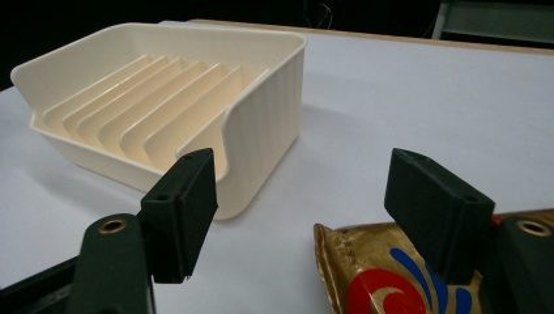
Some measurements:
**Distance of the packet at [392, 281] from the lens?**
approximately 5.4 in

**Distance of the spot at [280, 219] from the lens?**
approximately 8.2 in

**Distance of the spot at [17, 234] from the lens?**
approximately 8.9 in

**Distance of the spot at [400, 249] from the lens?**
approximately 5.9 in

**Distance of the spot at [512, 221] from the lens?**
approximately 2.5 in

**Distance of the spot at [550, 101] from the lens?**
approximately 10.8 in

